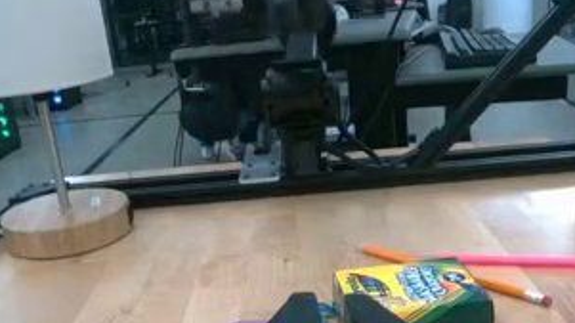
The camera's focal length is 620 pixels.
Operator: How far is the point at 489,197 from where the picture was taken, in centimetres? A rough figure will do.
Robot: 69 cm
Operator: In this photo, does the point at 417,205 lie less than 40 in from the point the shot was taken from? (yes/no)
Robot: yes
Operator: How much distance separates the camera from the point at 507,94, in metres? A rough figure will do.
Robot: 1.07 m
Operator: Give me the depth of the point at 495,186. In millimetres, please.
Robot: 729 mm
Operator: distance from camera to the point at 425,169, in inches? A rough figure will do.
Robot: 30 in
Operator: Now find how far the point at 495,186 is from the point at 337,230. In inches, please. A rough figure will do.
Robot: 9 in
